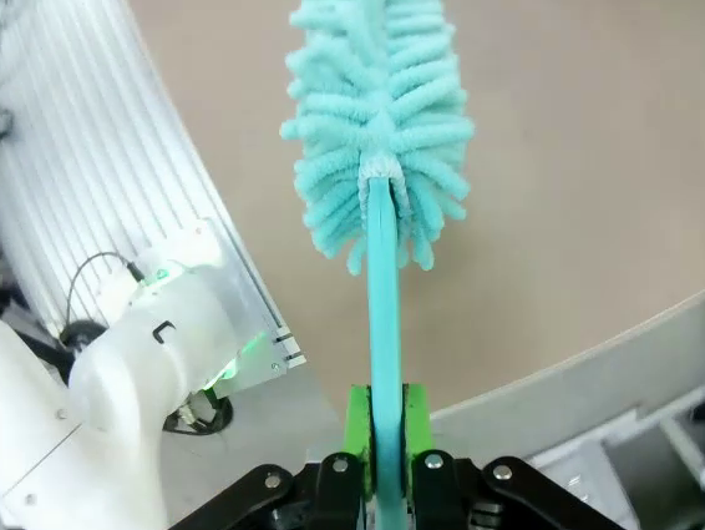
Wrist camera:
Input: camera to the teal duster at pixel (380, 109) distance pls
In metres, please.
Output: 0.139 m
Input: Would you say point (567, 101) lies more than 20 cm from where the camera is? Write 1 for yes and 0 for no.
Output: 1
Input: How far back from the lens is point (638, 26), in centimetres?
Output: 31.4 cm
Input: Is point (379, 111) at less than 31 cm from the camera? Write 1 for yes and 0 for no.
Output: 1
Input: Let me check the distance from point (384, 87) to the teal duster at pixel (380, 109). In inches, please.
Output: 0.4 in
